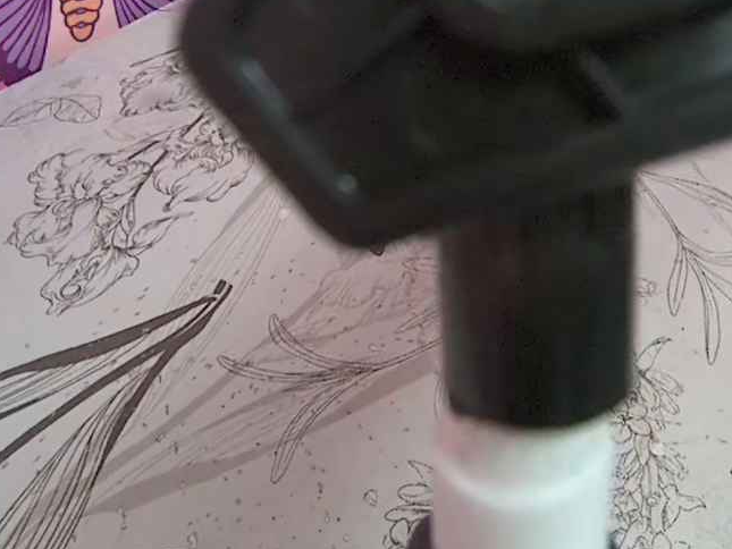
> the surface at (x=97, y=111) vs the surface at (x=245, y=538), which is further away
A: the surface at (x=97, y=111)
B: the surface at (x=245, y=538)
A
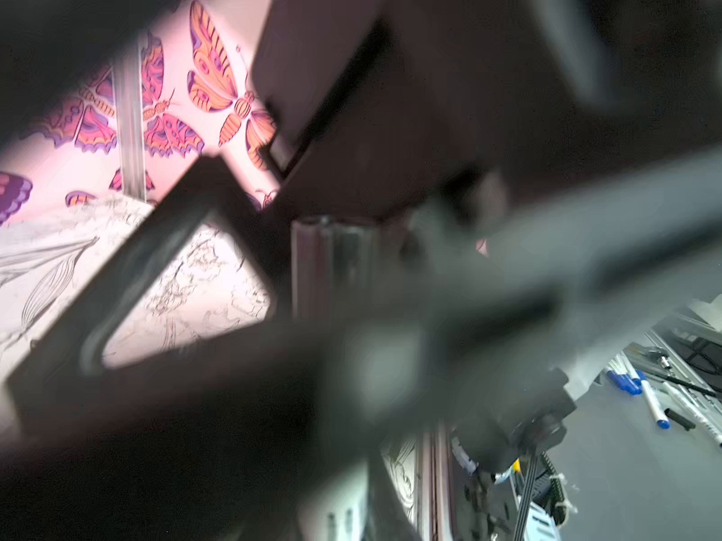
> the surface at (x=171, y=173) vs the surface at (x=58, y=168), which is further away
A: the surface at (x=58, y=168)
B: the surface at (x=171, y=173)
B
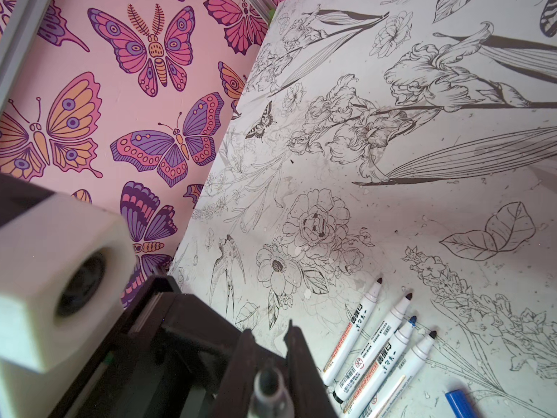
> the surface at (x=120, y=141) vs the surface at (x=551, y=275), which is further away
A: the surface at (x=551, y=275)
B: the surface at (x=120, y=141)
B
